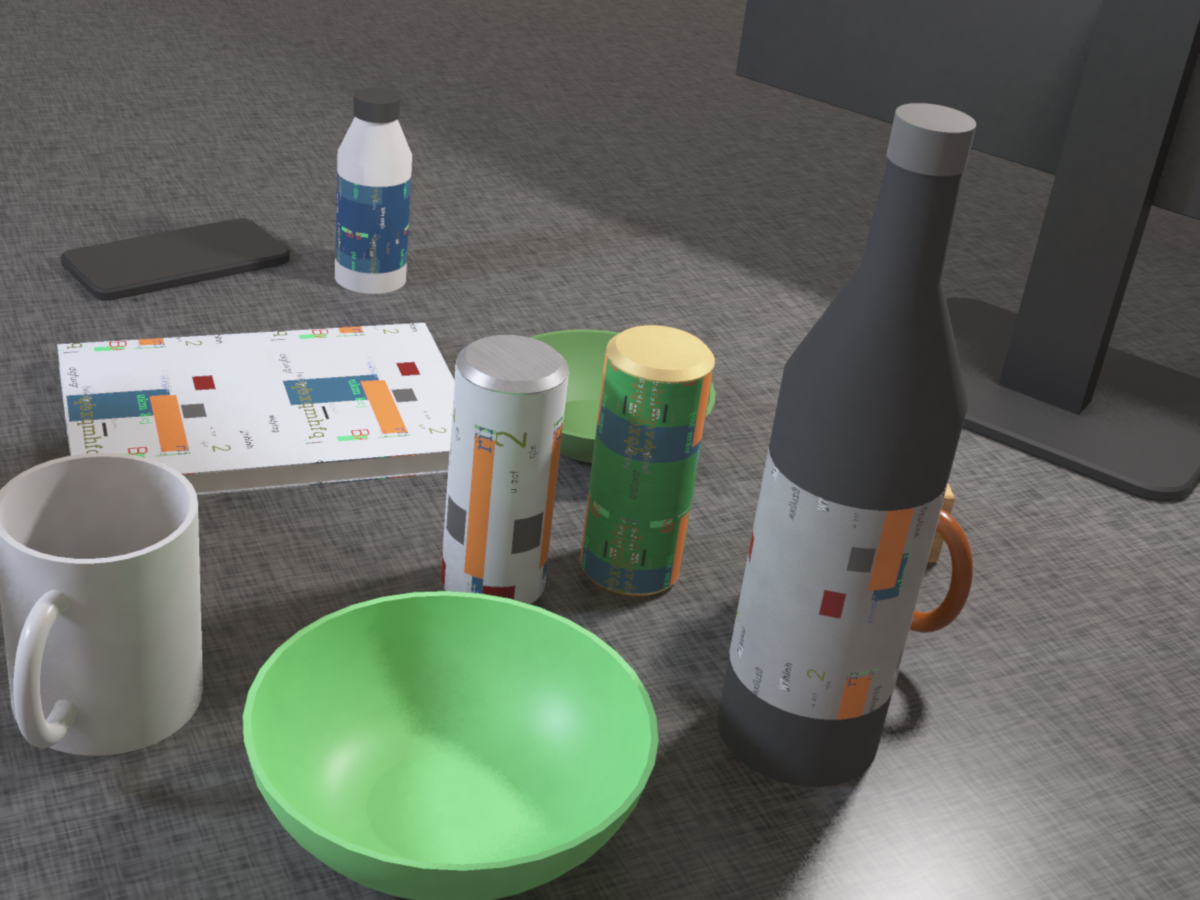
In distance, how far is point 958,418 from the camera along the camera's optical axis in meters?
0.642

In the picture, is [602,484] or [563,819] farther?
[602,484]

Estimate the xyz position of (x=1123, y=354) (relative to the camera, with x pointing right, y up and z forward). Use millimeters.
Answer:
(361, 66, 1114)

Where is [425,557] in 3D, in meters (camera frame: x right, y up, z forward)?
(-0.091, -0.056, 0.842)

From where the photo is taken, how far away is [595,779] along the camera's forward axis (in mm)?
688

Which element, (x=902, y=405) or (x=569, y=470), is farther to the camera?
(x=569, y=470)

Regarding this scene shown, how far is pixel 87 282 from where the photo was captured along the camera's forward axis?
104.6 centimetres

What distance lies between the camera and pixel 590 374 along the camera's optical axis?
3.276ft

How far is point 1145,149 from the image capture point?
3.092 ft

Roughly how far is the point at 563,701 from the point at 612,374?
0.160 m

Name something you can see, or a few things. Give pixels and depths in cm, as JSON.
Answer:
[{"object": "bottle", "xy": [853, 483], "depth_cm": 64.1}, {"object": "phone", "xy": [173, 258], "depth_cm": 108.6}]

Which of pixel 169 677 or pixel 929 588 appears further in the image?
pixel 929 588

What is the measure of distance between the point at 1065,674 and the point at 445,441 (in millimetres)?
357

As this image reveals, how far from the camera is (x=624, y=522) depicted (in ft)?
2.639

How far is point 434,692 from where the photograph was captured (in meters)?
0.728

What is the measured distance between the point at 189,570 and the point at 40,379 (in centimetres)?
32.5

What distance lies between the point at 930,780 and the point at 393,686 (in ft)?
0.814

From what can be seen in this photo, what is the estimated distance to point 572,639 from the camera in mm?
717
